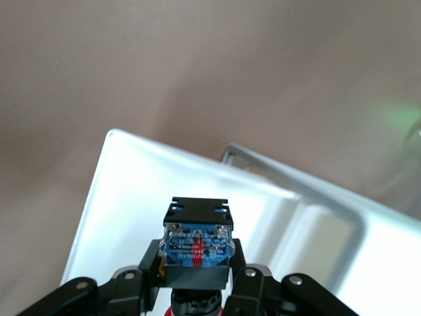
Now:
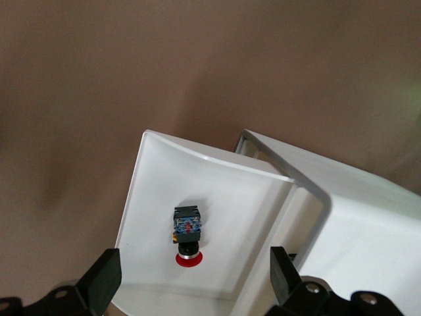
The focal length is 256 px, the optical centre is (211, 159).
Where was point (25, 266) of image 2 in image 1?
out of view
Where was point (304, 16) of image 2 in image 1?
[295, 25]
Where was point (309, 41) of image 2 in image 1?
[300, 52]
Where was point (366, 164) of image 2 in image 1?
[357, 187]
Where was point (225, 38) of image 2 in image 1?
[212, 41]
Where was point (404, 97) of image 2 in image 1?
[392, 117]
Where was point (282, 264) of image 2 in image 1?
on the gripper
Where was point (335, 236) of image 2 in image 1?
[371, 269]
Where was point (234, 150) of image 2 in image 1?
hidden
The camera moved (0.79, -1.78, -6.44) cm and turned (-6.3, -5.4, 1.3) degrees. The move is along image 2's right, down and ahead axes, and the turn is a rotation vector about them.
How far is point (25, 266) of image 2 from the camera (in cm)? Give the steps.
In image 1: out of view, so can't triangulate
Depth by eye ≈ 51.8 cm
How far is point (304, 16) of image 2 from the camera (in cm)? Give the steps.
In image 1: (295, 25)
Lens distortion: small
Corrected for the turn = (295, 25) rotated by (6.3, 5.4, -1.3) degrees = (326, -22)
Shift in y = -22 - 16 = -38 px
Pixels from centre = -22 - 159 = -181 px
Depth = (focal length * move down - pixels from centre * move ahead) / shift = (256 * (-1.78) - (-181) * (-6.44)) / (-38) = (-455.68 - 1165.64) / (-38) = -1621.32 / (-38) = 42.7 cm
